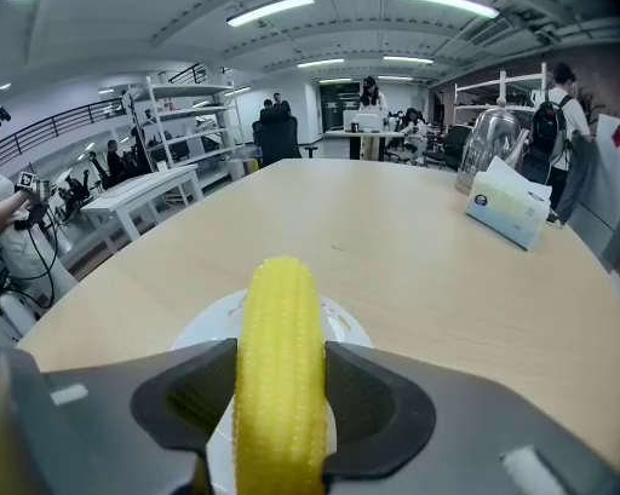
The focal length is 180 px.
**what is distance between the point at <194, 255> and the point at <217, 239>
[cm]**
Roughly 4.7 cm in a straight line.

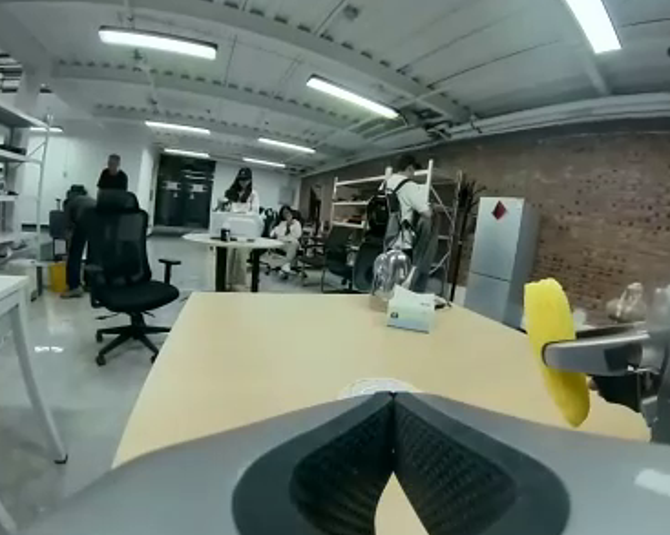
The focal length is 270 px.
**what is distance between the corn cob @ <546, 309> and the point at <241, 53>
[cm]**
Roughly 387.4 cm in a straight line.

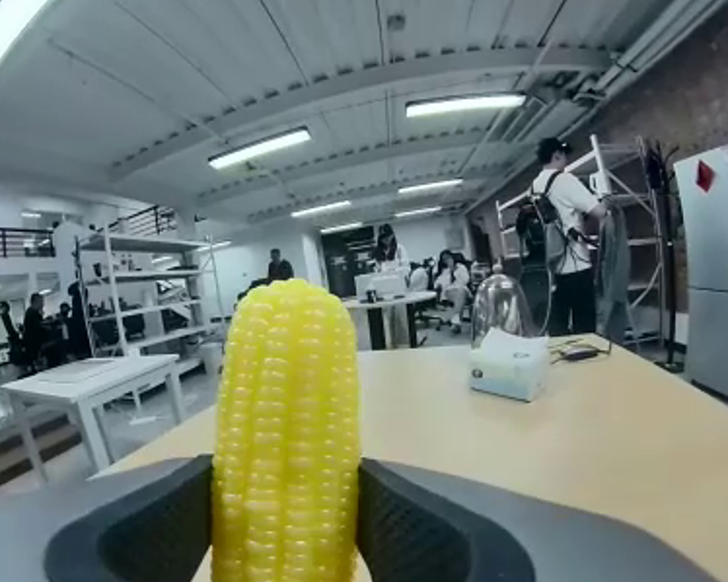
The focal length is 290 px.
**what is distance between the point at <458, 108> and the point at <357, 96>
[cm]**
Roughly 103.5 cm in a straight line.

